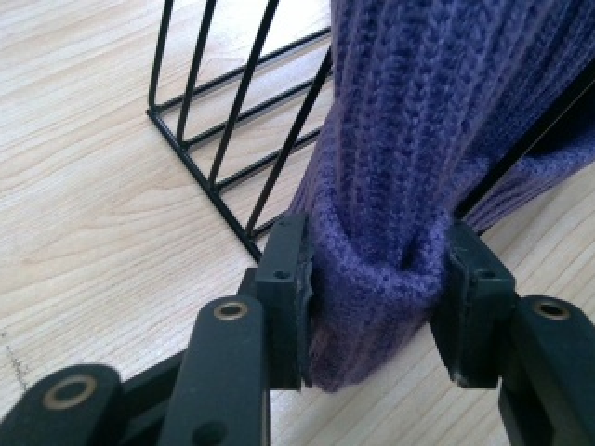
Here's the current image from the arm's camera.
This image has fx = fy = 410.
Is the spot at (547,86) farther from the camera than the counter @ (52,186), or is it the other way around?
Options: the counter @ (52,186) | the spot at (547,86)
the counter @ (52,186)

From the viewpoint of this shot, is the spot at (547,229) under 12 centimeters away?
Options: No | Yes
No

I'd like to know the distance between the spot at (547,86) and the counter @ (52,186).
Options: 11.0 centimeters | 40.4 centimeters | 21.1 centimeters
21.1 centimeters

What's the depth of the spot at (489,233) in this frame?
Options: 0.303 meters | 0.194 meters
0.194 meters

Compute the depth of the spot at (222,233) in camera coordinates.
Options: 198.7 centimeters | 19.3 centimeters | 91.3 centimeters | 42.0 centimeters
19.3 centimeters

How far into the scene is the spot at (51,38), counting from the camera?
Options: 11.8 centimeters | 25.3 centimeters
25.3 centimeters

